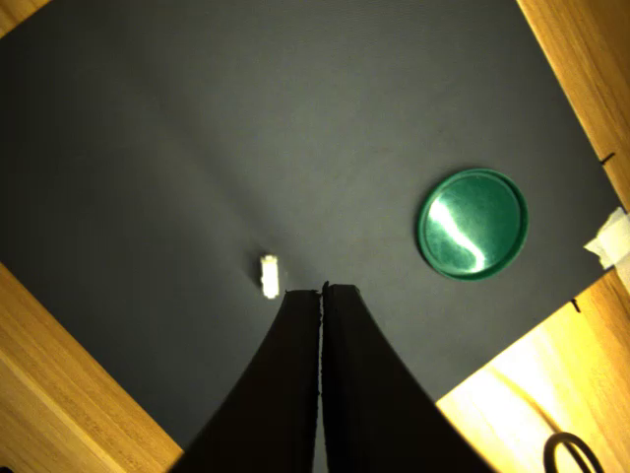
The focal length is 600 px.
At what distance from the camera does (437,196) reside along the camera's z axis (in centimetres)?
38.1

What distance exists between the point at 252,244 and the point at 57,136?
126 mm

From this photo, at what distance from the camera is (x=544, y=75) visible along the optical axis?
1.255 feet

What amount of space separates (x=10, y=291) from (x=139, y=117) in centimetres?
12.5

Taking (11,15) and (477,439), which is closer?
(11,15)

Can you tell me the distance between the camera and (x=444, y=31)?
36.8 cm

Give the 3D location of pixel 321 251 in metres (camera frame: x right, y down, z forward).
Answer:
(0.004, 0.010, 0.378)

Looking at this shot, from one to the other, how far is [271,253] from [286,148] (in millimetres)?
66

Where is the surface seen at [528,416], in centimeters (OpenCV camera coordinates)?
(15.0, 12.7, 42.6)

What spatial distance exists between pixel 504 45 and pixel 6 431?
0.385 metres

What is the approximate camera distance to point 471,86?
376 mm

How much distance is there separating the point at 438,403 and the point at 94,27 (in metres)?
0.320

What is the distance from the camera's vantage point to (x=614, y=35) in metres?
0.386

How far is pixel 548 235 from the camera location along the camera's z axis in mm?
402

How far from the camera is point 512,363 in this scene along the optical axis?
16.37 inches

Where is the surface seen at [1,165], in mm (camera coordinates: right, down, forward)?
(-176, -40, 338)

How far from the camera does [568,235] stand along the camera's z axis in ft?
1.328

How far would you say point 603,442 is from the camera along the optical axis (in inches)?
17.37

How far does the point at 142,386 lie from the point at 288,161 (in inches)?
6.56

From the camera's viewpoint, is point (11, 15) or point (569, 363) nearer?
point (11, 15)
